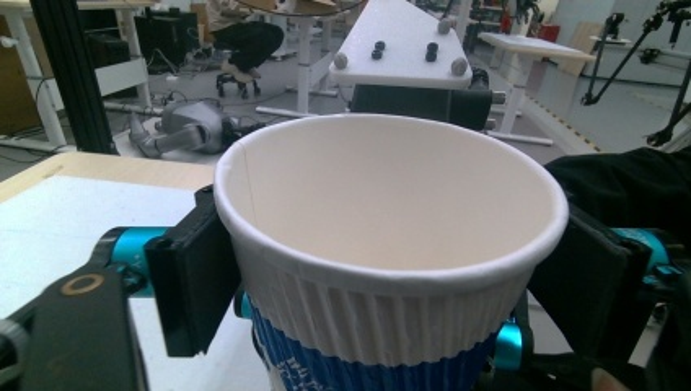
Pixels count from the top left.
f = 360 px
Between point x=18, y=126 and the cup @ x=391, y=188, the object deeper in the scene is point x=18, y=126.
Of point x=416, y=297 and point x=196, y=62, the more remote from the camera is point x=196, y=62.
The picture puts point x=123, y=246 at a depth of 7.8 cm.
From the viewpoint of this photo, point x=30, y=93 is 191.7 cm away.
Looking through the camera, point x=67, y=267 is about 34.8 cm away.
